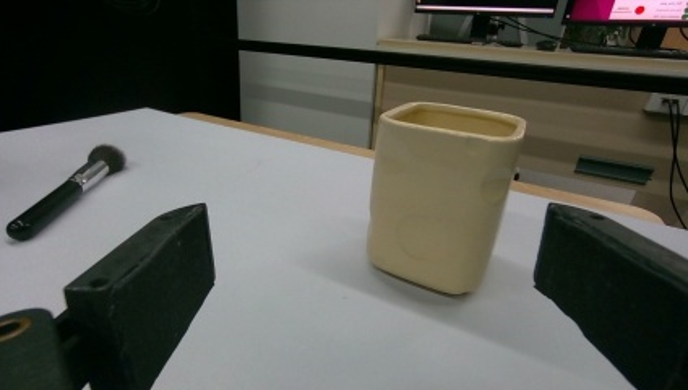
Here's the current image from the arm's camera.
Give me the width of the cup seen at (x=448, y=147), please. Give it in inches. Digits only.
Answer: 3.0
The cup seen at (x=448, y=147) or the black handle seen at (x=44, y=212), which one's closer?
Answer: cup
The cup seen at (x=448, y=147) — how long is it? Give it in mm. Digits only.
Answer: 127
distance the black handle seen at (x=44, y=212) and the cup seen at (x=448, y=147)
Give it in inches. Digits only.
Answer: 12.2
